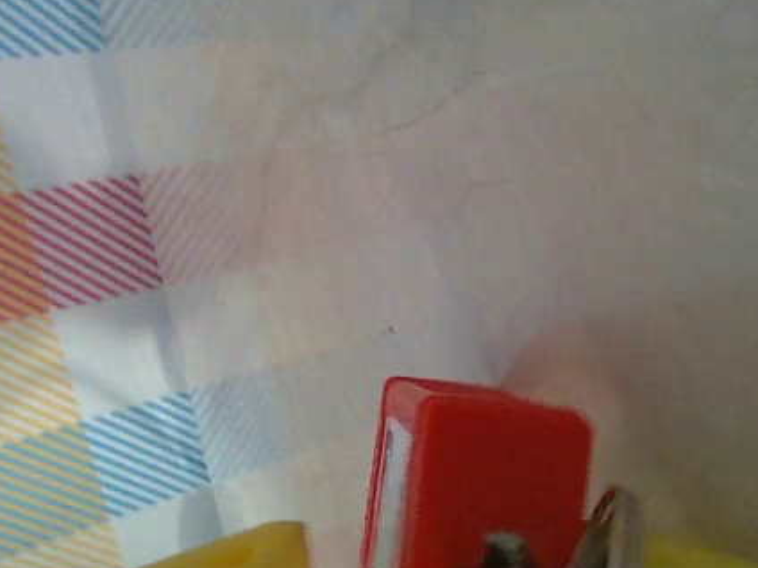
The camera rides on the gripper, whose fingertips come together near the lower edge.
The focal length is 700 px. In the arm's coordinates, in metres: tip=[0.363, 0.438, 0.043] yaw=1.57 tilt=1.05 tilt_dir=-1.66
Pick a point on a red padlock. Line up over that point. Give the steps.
Red padlock: pixel (471, 488)
Where the gripper would land: (594, 495)
Gap right in the image: about 0.007 m (measured parallel to the ground, though from here the point appears left of the landing spot)
Gap up in the image: about 0.016 m
Image right, in the arm's axes = (cos(yaw), sin(yaw)) = (cos(1.57), sin(1.57)) = (0.001, 1.000)
Image up, in the arm's axes = (-sin(yaw), cos(yaw)) = (-1.000, 0.001)
Move = gap right * image right + gap up * image up = 0.007 * (0.001, 1.000) + 0.016 * (-1.000, 0.001) = (-0.016, 0.007) m
Target = tip + move = (0.363, 0.438) + (-0.016, 0.007) = (0.347, 0.445) m
Distance to move = sqrt((-0.016)^2 + 0.007^2) = 0.017 m
Lined up before the move (within 0.02 m)? 0.017 < 0.02, so yes
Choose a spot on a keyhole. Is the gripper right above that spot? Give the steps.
Keyhole: pixel (497, 558)
Where the gripper would land: (594, 495)
Gap right in the image: about 0.010 m (measured parallel to the ground, though from here the point appears left of the landing spot)
Gap up in the image: about 0.008 m (measured parallel to the ground, though from here the point appears below the landing spot)
Image right, in the arm's axes = (cos(yaw), sin(yaw)) = (cos(1.57), sin(1.57)) = (0.001, 1.000)
Image up, in the arm's axes = (-sin(yaw), cos(yaw)) = (-1.000, 0.001)
Move = gap right * image right + gap up * image up = 0.010 * (0.001, 1.000) + 0.008 * (-1.000, 0.001) = (-0.008, 0.010) m
Target = tip + move = (0.363, 0.438) + (-0.008, 0.010) = (0.355, 0.448) m
Distance to move = sqrt((-0.008)^2 + 0.010^2) = 0.013 m
Lined up (within 0.02 m)? 0.013 < 0.02, so yes
